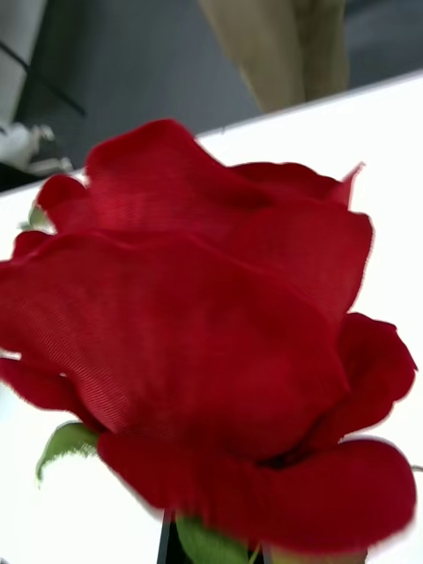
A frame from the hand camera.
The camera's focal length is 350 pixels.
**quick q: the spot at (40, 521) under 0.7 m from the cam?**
Yes.

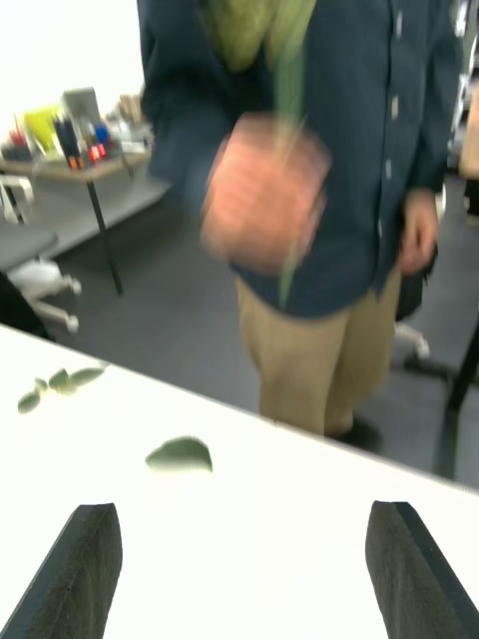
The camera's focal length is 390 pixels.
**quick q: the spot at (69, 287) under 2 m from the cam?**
No.

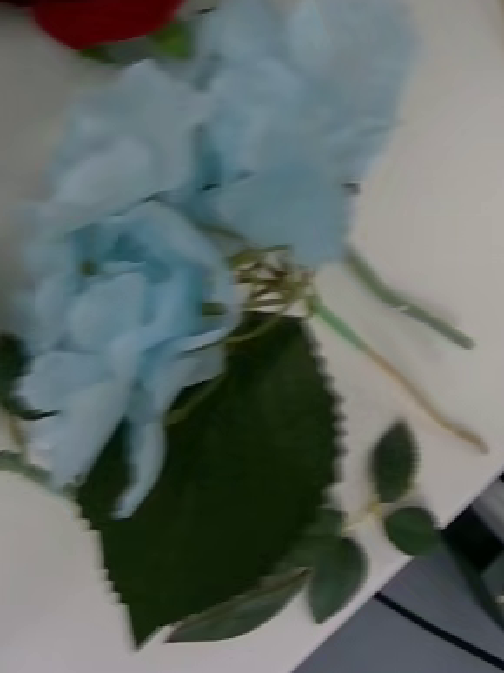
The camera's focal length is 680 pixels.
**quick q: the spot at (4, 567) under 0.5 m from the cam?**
Yes.

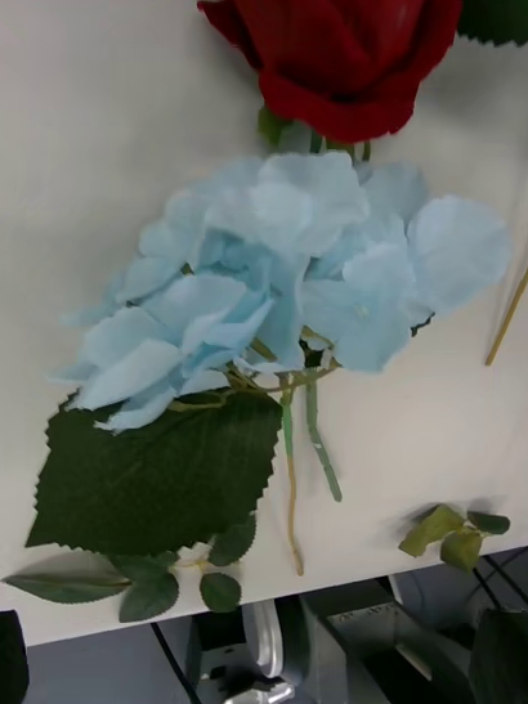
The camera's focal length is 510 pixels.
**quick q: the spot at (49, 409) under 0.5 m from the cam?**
Yes.

